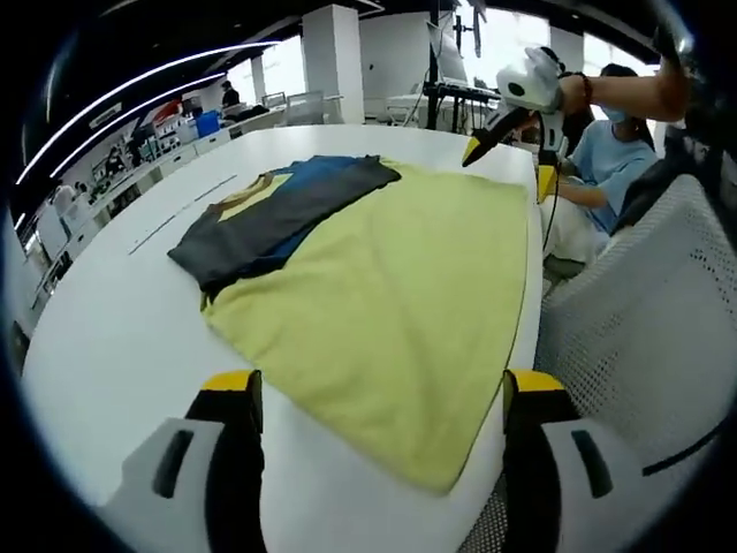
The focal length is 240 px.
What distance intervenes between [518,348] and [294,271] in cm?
18.6

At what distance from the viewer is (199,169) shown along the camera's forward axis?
0.552 metres

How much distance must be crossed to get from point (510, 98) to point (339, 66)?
4.390 meters

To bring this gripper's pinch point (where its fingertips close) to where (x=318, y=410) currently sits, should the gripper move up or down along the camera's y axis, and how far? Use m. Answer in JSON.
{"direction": "down", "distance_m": 0.027}

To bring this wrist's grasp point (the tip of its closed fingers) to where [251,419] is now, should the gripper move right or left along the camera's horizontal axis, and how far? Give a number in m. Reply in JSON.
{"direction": "left", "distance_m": 0.045}

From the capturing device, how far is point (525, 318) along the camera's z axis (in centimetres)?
15.9

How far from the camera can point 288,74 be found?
146.54 inches

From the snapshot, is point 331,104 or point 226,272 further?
point 331,104

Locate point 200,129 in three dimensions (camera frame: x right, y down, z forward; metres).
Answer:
(-1.786, -1.426, 1.614)

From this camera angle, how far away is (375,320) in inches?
6.38

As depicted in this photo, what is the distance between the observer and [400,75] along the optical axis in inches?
142.79

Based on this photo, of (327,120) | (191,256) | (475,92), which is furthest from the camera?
(327,120)

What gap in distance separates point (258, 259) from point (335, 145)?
1.326 feet

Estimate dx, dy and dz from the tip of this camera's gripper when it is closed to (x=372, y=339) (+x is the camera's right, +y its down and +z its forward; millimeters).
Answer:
(-2, -8, 28)

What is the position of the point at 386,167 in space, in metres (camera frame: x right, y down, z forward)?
(0.010, -0.163, 0.355)

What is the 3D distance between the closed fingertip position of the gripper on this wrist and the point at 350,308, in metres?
0.056

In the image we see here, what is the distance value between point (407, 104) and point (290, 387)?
2336mm

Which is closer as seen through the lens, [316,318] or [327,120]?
[316,318]

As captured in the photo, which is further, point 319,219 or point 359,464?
point 319,219

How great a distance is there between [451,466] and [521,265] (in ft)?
0.581

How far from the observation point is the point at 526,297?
6.79 inches

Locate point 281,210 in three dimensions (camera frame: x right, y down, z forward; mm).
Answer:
(-121, -77, 276)

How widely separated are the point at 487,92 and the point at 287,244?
0.734m

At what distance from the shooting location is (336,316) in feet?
0.544

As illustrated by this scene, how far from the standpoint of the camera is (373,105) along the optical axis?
426.2 centimetres

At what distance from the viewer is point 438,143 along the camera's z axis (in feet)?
1.581

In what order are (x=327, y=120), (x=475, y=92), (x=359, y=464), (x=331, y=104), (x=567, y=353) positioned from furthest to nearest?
(x=331, y=104) > (x=327, y=120) > (x=475, y=92) > (x=567, y=353) > (x=359, y=464)
